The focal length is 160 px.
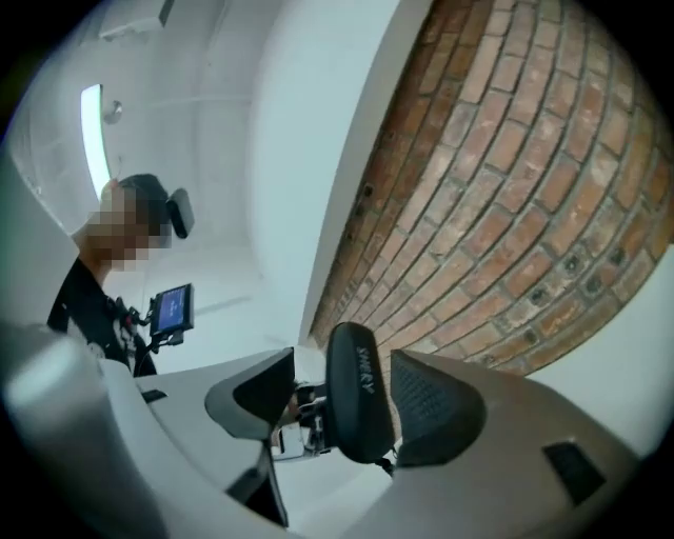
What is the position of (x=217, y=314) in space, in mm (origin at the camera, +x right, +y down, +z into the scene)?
(-1238, 419, 1326)

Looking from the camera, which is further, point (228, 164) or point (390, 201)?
point (228, 164)

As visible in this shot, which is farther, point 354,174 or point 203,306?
point 203,306

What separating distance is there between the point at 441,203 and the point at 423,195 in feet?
0.171

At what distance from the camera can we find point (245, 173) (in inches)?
57.20

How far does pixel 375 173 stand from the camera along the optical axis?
0.442m

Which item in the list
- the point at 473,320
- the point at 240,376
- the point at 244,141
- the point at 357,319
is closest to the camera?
the point at 240,376

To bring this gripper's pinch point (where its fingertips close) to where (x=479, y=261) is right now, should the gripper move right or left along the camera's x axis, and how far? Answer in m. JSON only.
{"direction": "right", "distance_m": 0.310}

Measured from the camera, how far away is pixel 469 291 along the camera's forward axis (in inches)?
12.41

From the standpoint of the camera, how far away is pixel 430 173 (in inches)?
12.57

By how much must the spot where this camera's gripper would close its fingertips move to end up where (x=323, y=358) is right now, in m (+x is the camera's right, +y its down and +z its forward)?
(-0.141, 0.674, 1.134)

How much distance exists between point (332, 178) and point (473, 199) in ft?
1.126

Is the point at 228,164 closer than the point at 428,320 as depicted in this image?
No

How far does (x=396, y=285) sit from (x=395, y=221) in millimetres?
200

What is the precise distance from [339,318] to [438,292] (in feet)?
1.876

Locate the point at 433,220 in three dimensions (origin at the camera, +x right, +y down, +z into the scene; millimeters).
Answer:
(227, -128, 350)

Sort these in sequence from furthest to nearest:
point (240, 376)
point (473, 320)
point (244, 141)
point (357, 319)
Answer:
point (244, 141) → point (357, 319) → point (473, 320) → point (240, 376)

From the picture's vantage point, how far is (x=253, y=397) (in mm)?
61

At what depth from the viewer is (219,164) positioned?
1249 mm

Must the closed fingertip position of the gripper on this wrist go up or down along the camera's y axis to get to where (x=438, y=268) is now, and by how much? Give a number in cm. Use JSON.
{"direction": "up", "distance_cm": 6.2}

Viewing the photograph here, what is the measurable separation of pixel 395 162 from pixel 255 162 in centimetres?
121.4

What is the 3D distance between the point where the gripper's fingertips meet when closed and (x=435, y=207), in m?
0.390

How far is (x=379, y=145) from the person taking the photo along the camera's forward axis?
1.310ft

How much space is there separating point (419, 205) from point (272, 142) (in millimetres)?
844

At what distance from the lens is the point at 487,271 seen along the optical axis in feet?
0.899

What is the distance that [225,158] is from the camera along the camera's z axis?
1240 mm

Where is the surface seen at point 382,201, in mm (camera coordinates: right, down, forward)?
(126, -217, 454)
